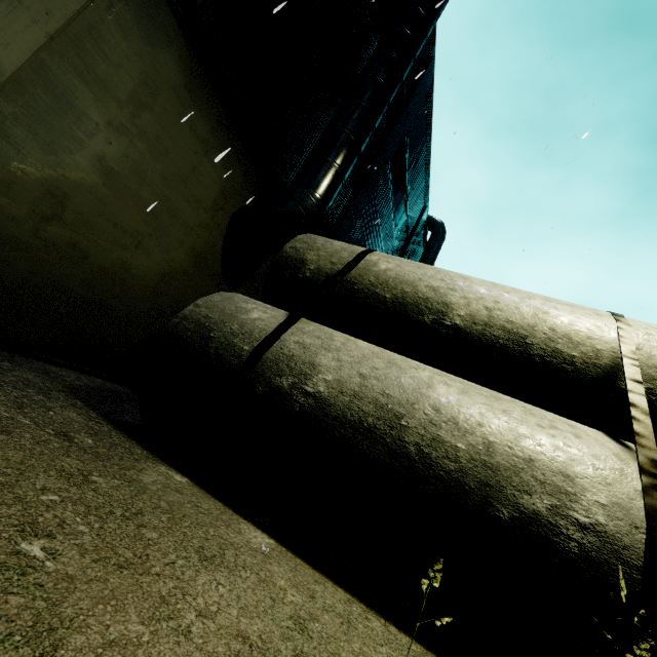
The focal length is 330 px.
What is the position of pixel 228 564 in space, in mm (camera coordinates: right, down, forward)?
(-572, 1345, 1876)

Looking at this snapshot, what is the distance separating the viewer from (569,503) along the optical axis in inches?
85.5

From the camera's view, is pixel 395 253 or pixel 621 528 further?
pixel 395 253

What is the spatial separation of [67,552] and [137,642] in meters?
0.51

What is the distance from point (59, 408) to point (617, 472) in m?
4.51

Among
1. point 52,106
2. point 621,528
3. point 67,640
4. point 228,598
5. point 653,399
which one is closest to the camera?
point 67,640

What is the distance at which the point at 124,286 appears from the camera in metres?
5.22

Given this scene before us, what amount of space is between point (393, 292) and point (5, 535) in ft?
12.5

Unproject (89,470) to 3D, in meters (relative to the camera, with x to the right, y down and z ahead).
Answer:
(-1.55, 0.92, 2.13)

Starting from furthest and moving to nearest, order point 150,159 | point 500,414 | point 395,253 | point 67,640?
point 395,253 → point 150,159 → point 500,414 → point 67,640

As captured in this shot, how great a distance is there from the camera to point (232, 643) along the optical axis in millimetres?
1333

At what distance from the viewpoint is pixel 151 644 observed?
1148 millimetres

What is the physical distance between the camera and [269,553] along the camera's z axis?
2.25 m

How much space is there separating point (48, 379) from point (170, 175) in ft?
11.4

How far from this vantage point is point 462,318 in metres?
3.84

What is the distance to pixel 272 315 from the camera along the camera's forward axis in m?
3.72

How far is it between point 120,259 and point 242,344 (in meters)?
3.15

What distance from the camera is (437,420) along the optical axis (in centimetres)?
262

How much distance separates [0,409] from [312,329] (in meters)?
2.56

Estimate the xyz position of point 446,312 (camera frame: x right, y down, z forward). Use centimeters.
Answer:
(140, -19, 392)

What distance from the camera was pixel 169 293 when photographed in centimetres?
601

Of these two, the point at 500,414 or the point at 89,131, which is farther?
the point at 89,131

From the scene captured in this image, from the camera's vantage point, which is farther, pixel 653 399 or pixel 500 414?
pixel 653 399
